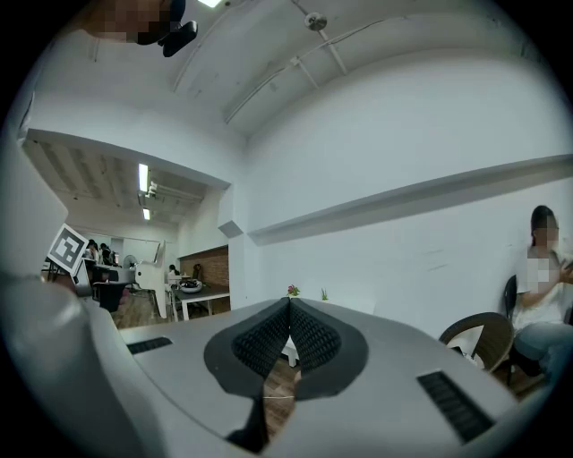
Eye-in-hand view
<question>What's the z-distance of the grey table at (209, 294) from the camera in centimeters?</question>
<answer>The grey table at (209, 294) sits 162 centimetres from the camera.</answer>
